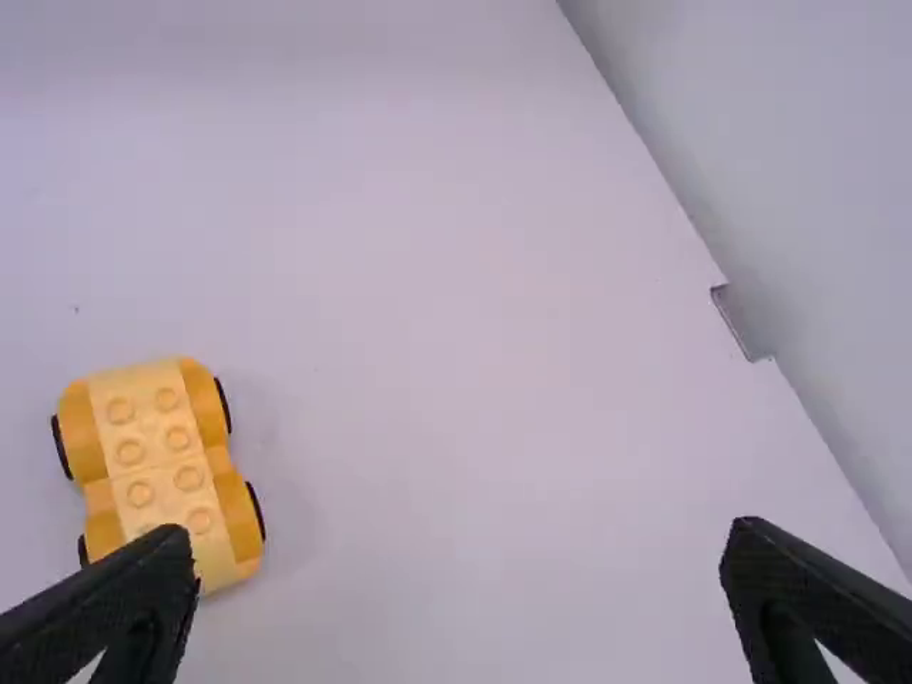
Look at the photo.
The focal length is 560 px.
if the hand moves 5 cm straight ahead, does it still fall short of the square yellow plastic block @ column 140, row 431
Yes
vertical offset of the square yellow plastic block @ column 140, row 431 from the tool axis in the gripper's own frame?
4.4 cm down
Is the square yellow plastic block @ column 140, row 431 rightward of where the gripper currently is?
No
